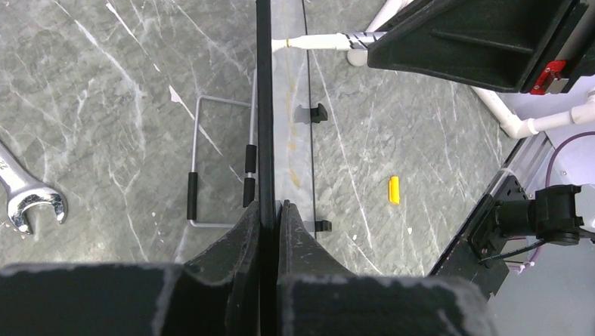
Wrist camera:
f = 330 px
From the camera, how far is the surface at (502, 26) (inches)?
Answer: Its depth is about 6.4 inches.
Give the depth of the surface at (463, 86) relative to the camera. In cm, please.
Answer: 64.1 centimeters, roughly.
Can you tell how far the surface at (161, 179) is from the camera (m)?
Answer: Somewhere near 0.350 meters.
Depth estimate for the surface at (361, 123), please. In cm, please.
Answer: Around 50.1 centimeters.
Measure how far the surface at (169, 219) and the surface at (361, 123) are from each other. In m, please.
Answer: Close to 0.307 meters.
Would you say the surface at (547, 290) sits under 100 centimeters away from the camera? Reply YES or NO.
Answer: YES
